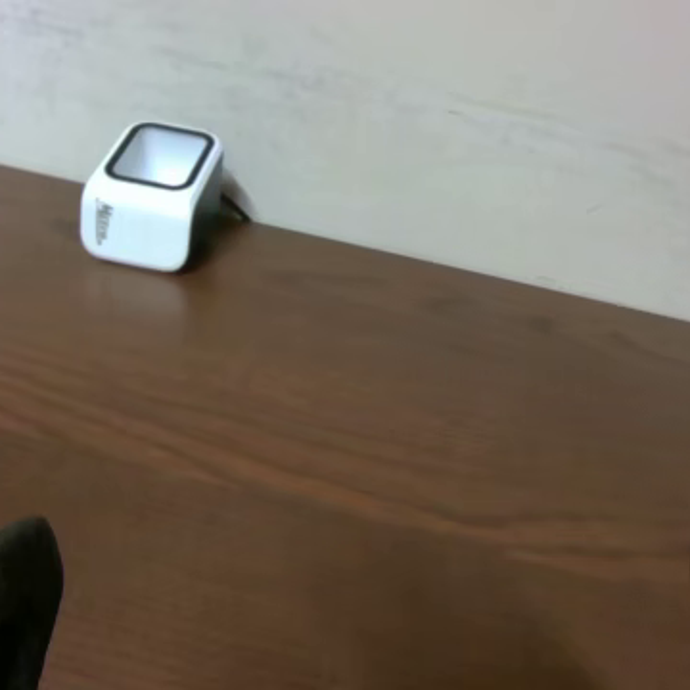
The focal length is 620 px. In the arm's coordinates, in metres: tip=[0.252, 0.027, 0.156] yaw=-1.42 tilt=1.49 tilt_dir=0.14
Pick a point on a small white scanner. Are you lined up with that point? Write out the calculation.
Small white scanner: at (152, 192)
Where the gripper would land if lowered vertically: below the picture
Offset right in the picture: about -0.158 m
Offset up in the picture: about 0.409 m
Picture right, in the arm's axes = (cos(yaw), sin(yaw)) = (cos(-1.42), sin(-1.42)) = (0.150, -0.989)
Picture up, in the arm's axes = (-sin(yaw), cos(yaw)) = (0.989, 0.150)
Move = offset right * picture right + offset up * picture up = -0.158 * (0.150, -0.989) + 0.409 * (0.989, 0.150) = (0.381, 0.218) m
Target = tip + move = (0.252, 0.027) + (0.381, 0.218) = (0.633, 0.245) m
Distance to move = sqrt(0.381^2 + 0.218^2) = 0.439 m
Lined up (within 0.02 m)? 0.439 >= 0.02, so no
